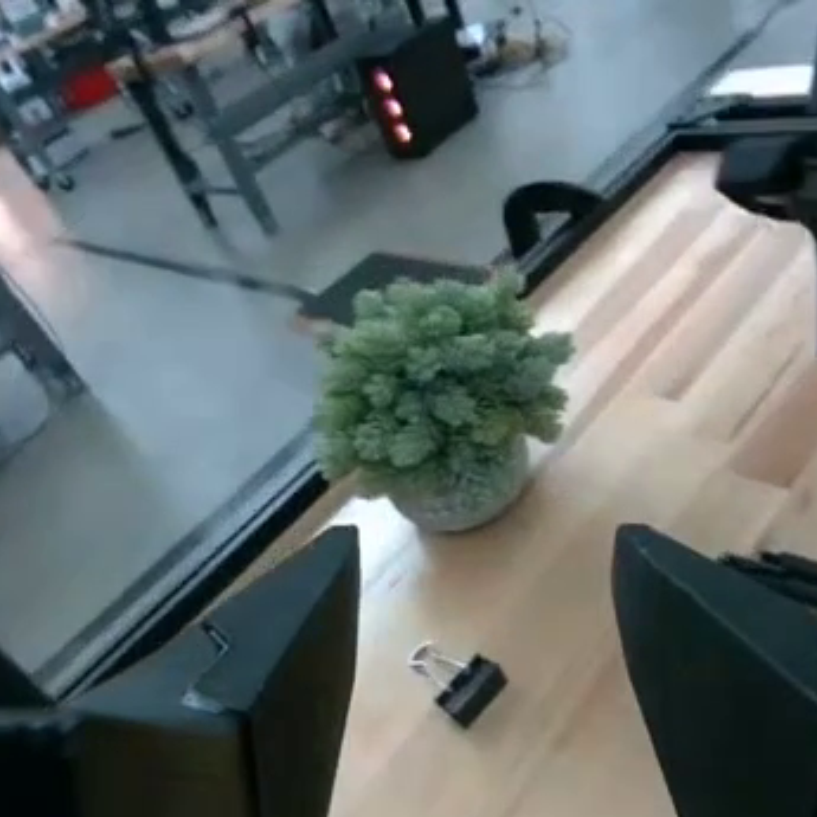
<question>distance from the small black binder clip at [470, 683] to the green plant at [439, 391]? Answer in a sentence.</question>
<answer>The direct distance between the small black binder clip at [470, 683] and the green plant at [439, 391] works out to 5.7 inches.</answer>
